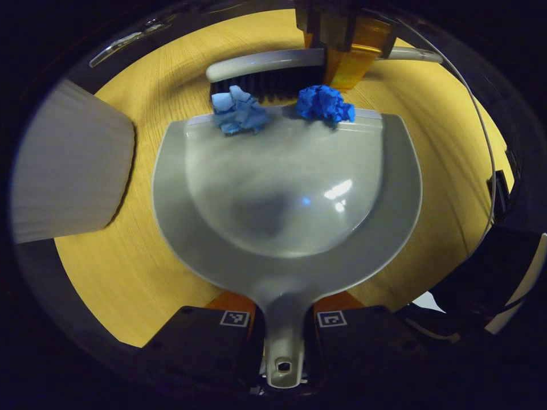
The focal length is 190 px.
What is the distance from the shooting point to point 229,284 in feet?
0.352

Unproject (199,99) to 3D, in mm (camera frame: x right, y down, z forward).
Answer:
(-82, -130, 154)

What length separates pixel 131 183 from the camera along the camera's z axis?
0.159m

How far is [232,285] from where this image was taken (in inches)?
4.22

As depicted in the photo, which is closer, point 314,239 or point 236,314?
point 236,314

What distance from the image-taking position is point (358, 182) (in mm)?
137

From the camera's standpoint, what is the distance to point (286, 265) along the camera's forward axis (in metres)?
0.127

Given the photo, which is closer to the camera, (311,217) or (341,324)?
(341,324)

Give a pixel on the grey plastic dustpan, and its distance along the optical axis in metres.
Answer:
(283, 188), 0.141 metres

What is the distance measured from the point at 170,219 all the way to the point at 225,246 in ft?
0.163

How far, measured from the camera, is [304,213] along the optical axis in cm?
14.0

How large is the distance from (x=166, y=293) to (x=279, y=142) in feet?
0.686

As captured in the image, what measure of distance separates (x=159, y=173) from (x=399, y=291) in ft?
0.881

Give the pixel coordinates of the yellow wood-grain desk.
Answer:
(106, 267)

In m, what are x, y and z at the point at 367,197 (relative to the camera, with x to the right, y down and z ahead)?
(0.078, -0.007, 0.136)

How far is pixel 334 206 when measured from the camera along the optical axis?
139mm

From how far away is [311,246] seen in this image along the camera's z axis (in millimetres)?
136

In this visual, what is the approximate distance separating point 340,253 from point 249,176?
9.8 cm

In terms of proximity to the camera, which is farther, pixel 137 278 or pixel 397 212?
pixel 137 278
